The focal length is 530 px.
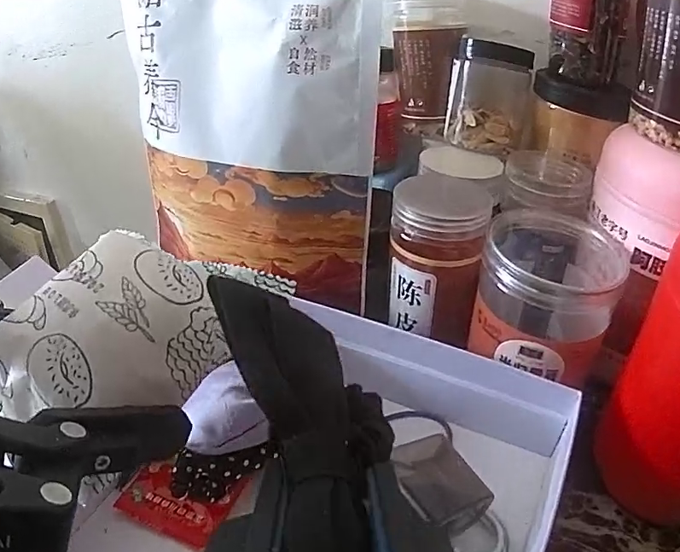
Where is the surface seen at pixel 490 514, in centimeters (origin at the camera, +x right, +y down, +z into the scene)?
(7.8, 11.9, 23.9)

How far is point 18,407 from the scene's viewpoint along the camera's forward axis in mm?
134

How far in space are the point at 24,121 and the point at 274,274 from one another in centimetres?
68.8

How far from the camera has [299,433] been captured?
114mm

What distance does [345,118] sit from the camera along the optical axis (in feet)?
0.90

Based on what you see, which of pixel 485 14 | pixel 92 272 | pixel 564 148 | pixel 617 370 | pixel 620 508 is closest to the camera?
pixel 92 272

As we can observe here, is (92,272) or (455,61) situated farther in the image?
(455,61)

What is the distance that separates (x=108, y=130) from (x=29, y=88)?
0.20 m

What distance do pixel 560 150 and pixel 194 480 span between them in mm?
317

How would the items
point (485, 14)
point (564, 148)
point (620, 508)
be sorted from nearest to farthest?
point (620, 508) → point (564, 148) → point (485, 14)

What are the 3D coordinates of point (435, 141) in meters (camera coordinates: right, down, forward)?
(0.072, -0.103, 0.386)

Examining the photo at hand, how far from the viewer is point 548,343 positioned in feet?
0.86

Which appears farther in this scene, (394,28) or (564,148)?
(394,28)

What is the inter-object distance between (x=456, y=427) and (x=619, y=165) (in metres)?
0.19

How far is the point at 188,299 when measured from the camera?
6.09 inches

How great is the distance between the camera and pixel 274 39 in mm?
261

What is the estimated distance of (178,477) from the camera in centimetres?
24.8

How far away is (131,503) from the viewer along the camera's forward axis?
0.816 feet

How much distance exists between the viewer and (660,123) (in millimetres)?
250

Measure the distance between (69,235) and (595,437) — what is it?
33.63 inches

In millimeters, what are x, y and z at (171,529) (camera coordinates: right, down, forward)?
(-88, 130, 239)

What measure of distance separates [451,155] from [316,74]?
132mm

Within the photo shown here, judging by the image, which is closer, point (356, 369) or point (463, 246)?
point (463, 246)
